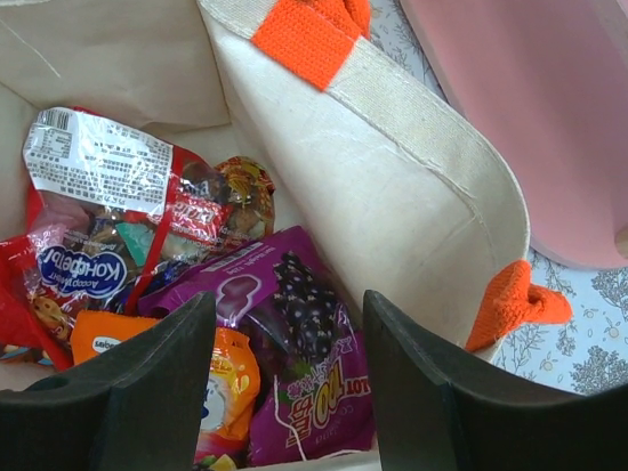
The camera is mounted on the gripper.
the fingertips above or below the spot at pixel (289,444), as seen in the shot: above
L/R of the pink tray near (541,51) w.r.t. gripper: right
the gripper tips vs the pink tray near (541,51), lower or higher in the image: lower
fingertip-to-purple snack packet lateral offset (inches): left by 0.4
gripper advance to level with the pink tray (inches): 13.4
